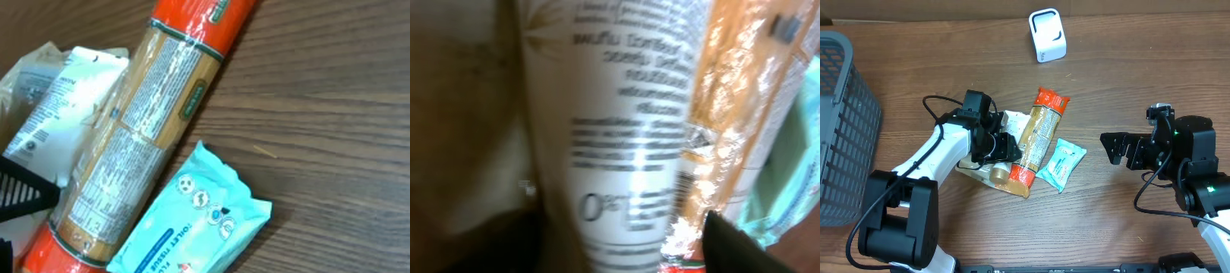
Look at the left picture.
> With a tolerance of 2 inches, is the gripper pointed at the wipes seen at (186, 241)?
No
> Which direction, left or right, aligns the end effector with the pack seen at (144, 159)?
Left
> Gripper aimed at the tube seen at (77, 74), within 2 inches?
No
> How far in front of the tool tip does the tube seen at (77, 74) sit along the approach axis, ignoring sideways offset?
11.3 inches
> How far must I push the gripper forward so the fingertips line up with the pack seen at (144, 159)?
7.8 inches
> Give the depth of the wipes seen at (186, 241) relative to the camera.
10.8 inches
